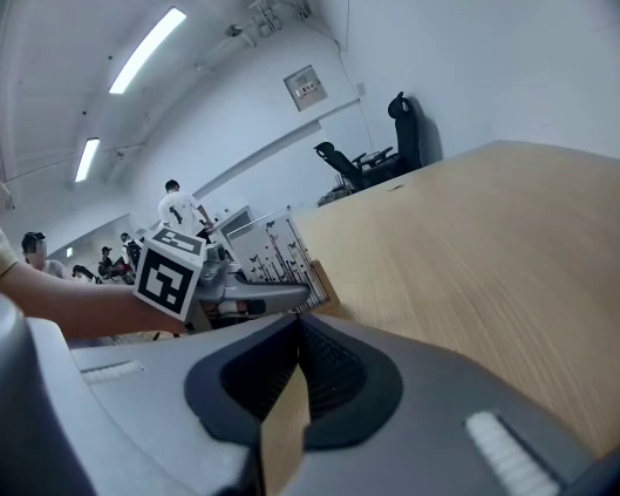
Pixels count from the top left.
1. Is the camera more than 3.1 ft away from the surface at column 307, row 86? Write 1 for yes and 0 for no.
1
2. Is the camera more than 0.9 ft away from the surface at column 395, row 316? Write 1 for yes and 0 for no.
0
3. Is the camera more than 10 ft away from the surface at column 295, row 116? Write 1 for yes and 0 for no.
0
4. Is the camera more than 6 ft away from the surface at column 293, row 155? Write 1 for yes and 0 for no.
1
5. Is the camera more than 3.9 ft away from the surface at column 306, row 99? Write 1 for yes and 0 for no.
1
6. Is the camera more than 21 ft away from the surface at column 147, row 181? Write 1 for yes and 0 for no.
0
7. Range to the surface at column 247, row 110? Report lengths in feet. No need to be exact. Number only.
7
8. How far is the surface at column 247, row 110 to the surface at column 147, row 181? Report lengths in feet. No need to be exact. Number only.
10
